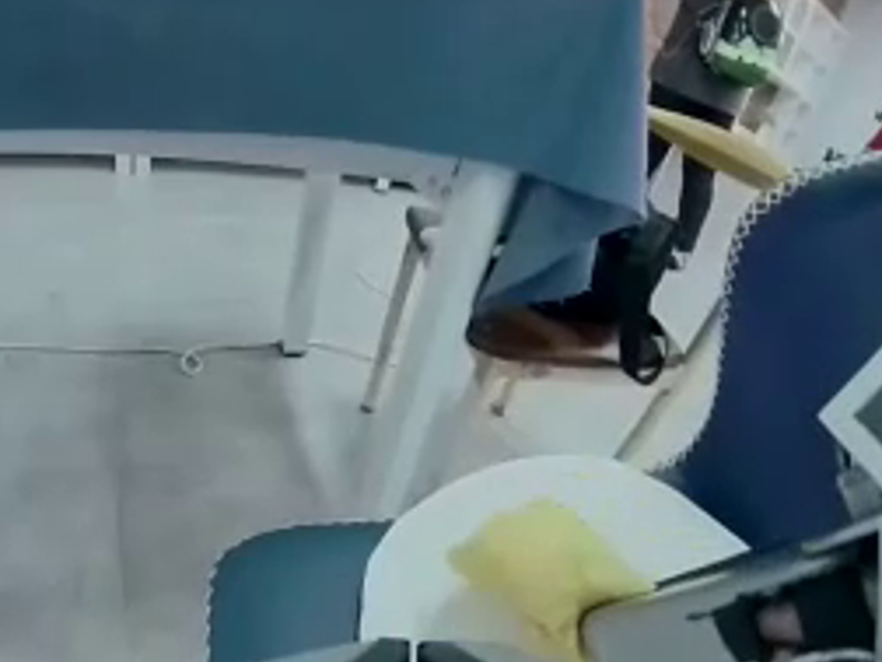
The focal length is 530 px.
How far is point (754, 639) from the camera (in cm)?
14.3
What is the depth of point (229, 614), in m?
0.25
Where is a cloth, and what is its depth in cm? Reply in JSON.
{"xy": [533, 555], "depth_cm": 21.7}
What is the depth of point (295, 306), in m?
1.08
